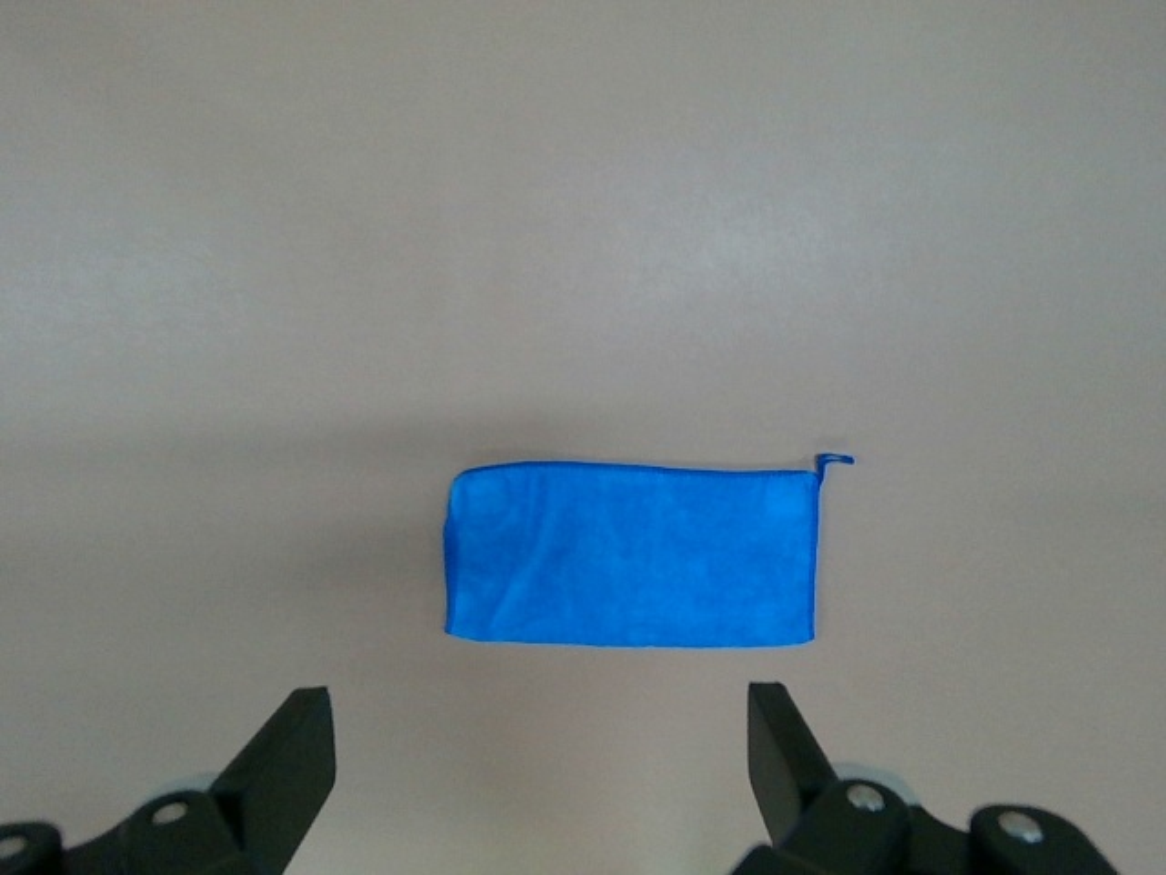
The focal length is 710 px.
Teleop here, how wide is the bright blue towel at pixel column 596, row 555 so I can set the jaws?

15 cm

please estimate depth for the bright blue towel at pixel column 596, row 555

57 cm

